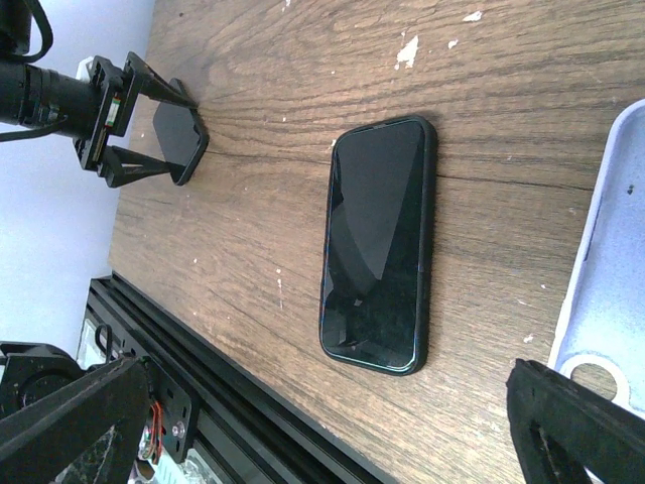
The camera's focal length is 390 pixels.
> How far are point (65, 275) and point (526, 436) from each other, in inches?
28.5 in
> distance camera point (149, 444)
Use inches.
16.3 in
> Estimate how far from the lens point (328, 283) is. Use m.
0.262 m
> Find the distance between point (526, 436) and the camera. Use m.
0.086 m
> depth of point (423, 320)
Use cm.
21.7 cm
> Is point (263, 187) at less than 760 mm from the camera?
yes
